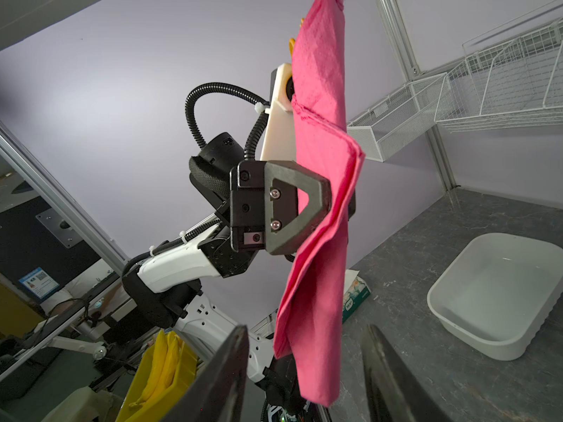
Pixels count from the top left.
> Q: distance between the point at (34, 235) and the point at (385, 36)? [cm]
The distance is about 115 cm.
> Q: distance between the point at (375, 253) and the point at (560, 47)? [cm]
The distance is about 61 cm.
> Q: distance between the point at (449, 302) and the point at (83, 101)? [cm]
The distance is about 97 cm.
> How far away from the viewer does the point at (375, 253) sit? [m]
Close to 0.78 m.
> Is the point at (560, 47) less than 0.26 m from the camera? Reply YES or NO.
NO
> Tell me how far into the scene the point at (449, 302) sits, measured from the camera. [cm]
About 49 cm.
